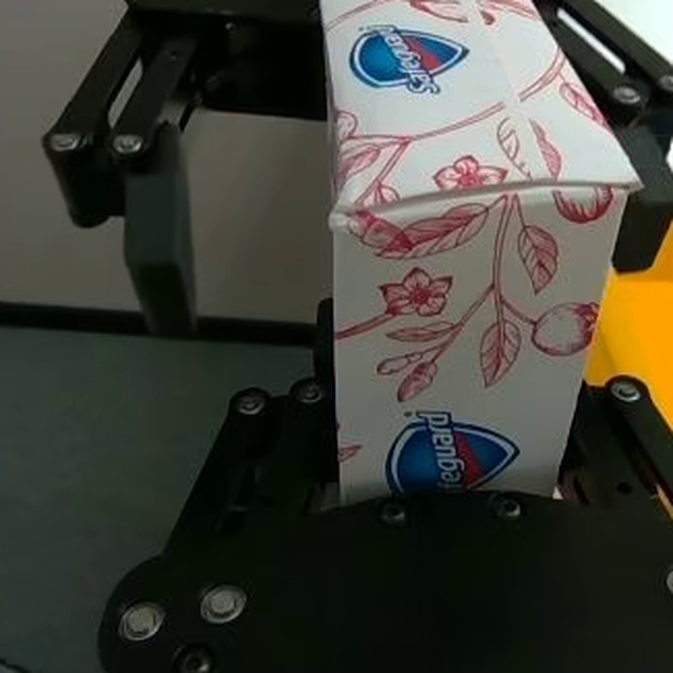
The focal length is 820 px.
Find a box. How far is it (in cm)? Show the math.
Pixel: (483, 181)
Edge pixels: (332, 239), (616, 229)
Span in the image = sqrt((616 - 332)**2 + (239 - 229)**2) = 284 px
Actual span ~ 3.6 cm
Depth = focal length * actual span / span in the image = 820 * 3.6 / 284 = 10.4 cm
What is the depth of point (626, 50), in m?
0.153
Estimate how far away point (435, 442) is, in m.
0.123
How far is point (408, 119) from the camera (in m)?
0.108
